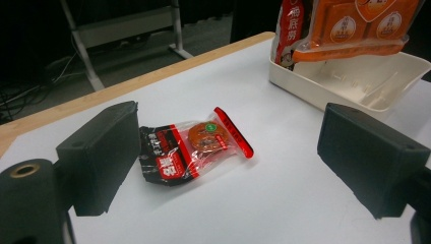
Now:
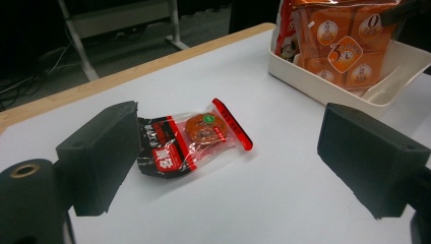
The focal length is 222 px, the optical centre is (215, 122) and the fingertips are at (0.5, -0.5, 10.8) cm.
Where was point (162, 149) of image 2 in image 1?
[165, 158]
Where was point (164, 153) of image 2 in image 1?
[168, 161]
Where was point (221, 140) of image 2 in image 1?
[222, 148]
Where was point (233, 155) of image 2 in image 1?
[234, 162]
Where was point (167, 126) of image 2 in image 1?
[170, 135]
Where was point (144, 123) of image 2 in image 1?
[148, 132]
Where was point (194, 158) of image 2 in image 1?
[197, 165]
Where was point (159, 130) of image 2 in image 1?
[162, 138]
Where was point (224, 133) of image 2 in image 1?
[225, 141]
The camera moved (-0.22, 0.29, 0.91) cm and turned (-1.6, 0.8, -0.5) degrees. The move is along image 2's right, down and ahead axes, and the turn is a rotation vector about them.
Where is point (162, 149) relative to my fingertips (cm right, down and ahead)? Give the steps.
In image 1: (165, 158)
Lens distortion: small
Without the rotation = (165, 158) rotated by (1.6, -0.8, 0.5) degrees = (162, 151)
Shift in y = 151 - 149 = 2 px, too small to triangulate
Estimated depth ≈ 30.1 cm
Right of the camera ≈ -7.3 cm
Down from the camera ≈ 3.8 cm
From the fingertips = (right, down, depth) - fingertips = (-7.3, 3.8, 30.1) - (0.5, -0.5, 10.8) = (-7.8, 4.3, 19.3) cm
Is that point where the fingertips would close? no
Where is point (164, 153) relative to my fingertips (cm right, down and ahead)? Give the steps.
In image 1: (168, 161)
Lens distortion: small
Without the rotation = (168, 161) rotated by (1.6, -0.8, 0.5) degrees = (165, 154)
Shift in x = 165 - 164 = 1 px, too small to triangulate
Estimated depth ≈ 29.7 cm
Right of the camera = (x - centre x) * depth / focal length = (164 - 215) * 29.7 / 222 = -6.8 cm
Down from the camera = (y - centre y) * depth / focal length = (153 - 122) * 29.7 / 222 = 4.1 cm
From the fingertips = (right, down, depth) - fingertips = (-6.8, 4.1, 29.7) - (0.5, -0.5, 10.8) = (-7.3, 4.6, 18.9) cm
Is that point where the fingertips would close? no
